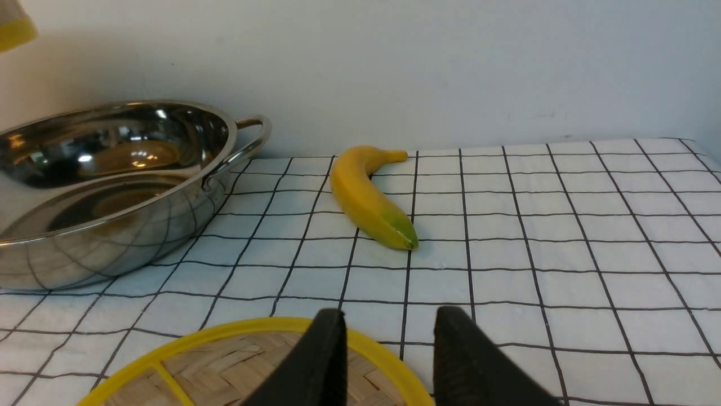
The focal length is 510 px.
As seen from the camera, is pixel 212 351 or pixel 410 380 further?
pixel 212 351

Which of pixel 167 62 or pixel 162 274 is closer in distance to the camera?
pixel 162 274

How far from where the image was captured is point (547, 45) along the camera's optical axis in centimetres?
51.9

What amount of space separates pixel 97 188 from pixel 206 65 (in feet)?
0.58

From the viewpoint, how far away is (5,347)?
0.37m

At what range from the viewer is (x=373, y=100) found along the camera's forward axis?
561 mm

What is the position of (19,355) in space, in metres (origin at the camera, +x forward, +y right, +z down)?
(0.361, -0.249, 0.101)

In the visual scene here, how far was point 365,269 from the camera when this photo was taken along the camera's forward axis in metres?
0.41

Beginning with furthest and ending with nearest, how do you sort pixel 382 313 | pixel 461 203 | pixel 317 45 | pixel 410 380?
pixel 317 45, pixel 461 203, pixel 382 313, pixel 410 380

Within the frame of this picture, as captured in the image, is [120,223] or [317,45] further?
[317,45]

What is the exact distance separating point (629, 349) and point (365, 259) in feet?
0.66

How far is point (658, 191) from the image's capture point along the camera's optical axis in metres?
0.48

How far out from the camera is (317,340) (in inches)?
3.85

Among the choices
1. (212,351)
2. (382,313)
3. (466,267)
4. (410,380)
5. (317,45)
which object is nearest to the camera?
(410,380)

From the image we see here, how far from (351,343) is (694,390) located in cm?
20.2

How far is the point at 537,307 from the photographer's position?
362 mm

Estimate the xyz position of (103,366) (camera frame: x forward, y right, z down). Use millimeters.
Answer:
(347, -181, 104)

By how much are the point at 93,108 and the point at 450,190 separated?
1.284ft

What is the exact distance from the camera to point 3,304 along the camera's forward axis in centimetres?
41.1

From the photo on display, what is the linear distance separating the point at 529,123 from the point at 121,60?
44.9 cm

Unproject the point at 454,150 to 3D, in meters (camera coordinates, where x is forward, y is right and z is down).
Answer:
(0.581, 0.094, -0.071)

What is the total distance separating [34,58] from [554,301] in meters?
0.58

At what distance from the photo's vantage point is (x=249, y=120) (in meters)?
0.50
